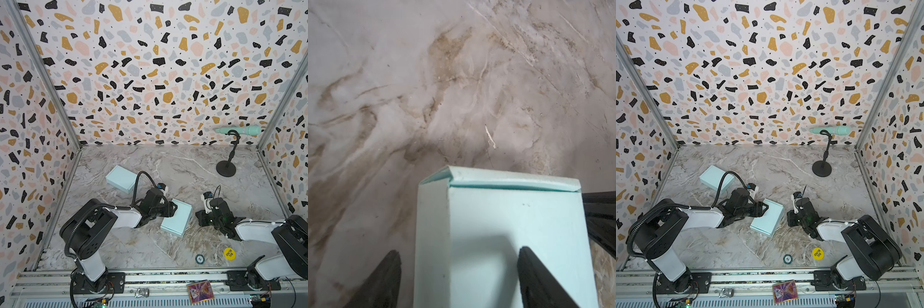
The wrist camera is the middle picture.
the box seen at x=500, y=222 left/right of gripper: right
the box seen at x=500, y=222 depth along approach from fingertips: 0.009 metres
